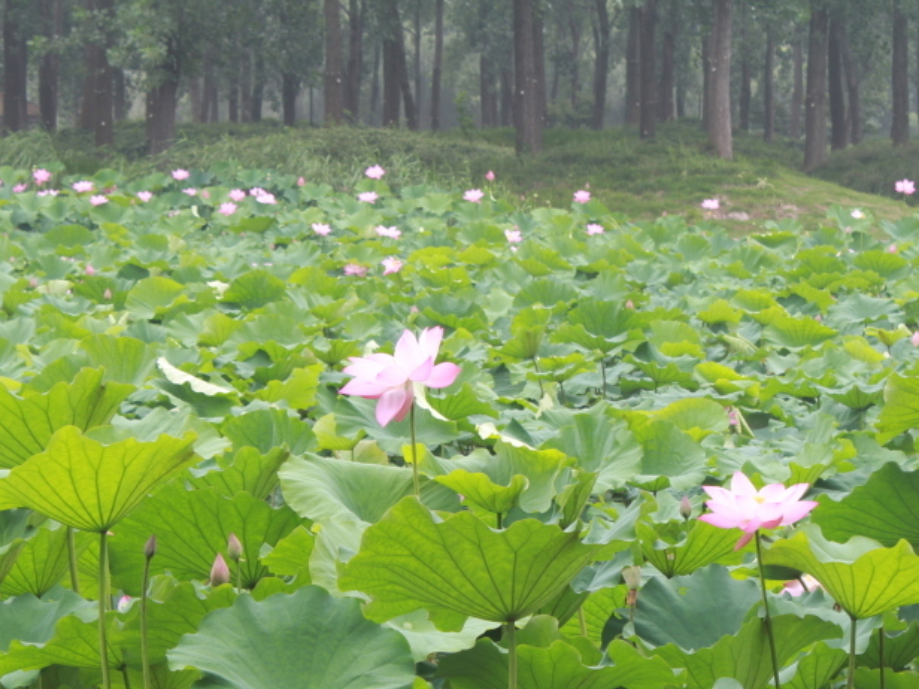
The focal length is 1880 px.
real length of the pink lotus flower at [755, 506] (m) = 0.20
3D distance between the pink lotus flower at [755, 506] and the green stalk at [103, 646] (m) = 1.13
